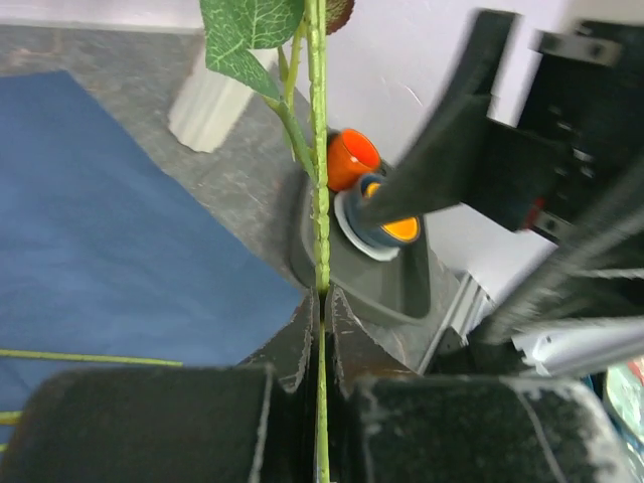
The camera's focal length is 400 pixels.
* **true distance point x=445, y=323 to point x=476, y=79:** 61 cm.
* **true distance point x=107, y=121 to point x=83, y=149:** 6 cm.
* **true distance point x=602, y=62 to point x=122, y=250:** 43 cm.
